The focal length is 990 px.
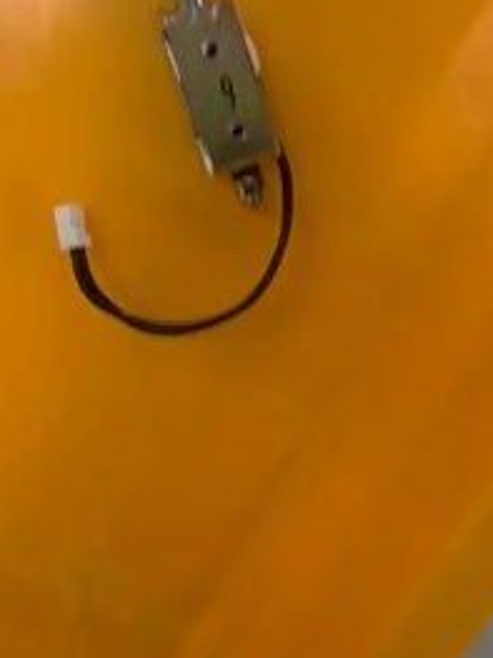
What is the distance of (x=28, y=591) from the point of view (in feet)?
0.757

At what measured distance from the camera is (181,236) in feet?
0.681

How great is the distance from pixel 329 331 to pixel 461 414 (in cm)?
4.9

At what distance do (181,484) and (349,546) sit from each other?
0.163 feet

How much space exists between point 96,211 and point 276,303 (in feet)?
0.143

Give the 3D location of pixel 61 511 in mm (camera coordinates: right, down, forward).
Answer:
(-43, 42, 225)

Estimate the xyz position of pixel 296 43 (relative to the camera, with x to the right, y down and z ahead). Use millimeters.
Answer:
(10, -56, 198)

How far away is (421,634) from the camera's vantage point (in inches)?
6.58

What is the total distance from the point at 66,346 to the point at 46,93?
5.3cm

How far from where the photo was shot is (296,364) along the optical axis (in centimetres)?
22.0

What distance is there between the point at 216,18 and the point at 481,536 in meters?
0.102

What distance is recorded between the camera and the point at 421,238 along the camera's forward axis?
21.5 centimetres

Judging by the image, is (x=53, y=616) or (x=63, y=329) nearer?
(x=63, y=329)

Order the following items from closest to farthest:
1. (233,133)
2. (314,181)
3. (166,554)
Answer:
(233,133)
(314,181)
(166,554)

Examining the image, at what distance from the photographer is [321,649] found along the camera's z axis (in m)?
0.182

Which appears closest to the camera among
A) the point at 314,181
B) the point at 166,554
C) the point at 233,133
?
the point at 233,133

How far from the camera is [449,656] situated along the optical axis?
0.556ft

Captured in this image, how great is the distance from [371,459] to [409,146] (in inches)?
2.57

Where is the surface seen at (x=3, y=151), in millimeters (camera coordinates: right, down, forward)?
(-49, -36, 197)

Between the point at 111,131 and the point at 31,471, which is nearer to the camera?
the point at 111,131

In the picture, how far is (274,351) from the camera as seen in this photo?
0.718 ft

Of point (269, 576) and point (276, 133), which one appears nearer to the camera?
point (276, 133)

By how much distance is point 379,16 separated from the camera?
198 mm
